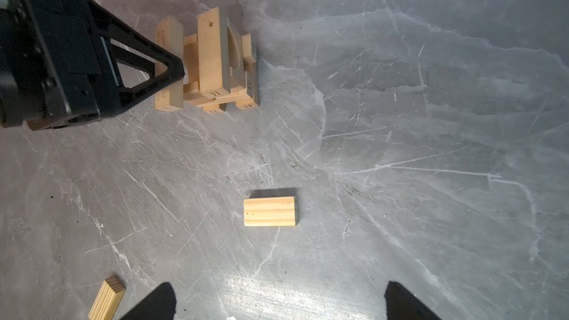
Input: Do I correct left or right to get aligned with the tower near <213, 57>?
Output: I'd say left.
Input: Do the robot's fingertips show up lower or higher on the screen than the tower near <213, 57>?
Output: In the photo, the robot's fingertips appear lower than the tower near <213, 57>.
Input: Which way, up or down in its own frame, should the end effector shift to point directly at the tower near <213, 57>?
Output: The gripper should go up.
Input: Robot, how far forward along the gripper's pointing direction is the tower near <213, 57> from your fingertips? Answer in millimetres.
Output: 159 millimetres in the pointing direction.
